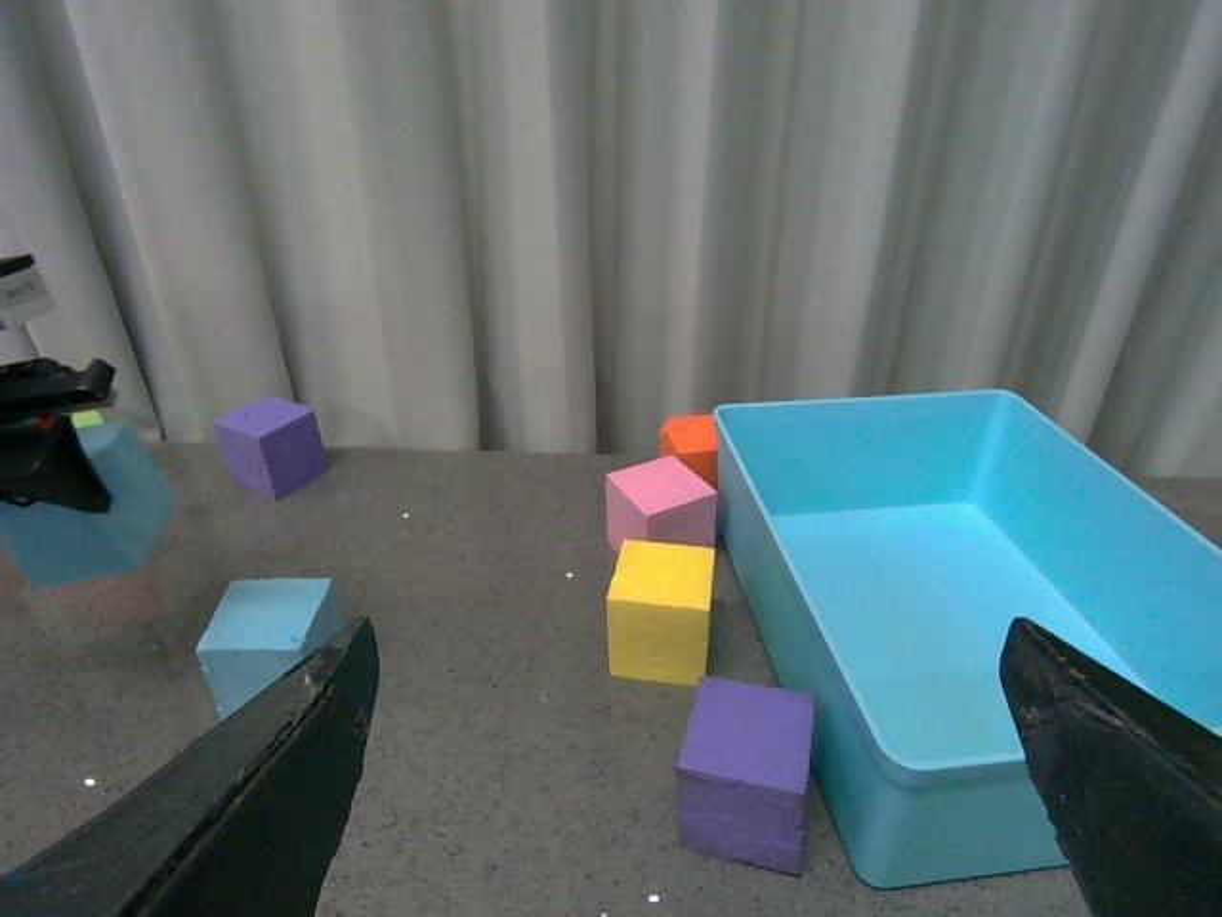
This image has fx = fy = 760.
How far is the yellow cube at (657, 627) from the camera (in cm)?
46.0
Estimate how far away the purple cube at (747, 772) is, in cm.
35.4
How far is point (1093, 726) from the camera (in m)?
0.082
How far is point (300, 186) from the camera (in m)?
0.622
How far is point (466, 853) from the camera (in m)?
0.371
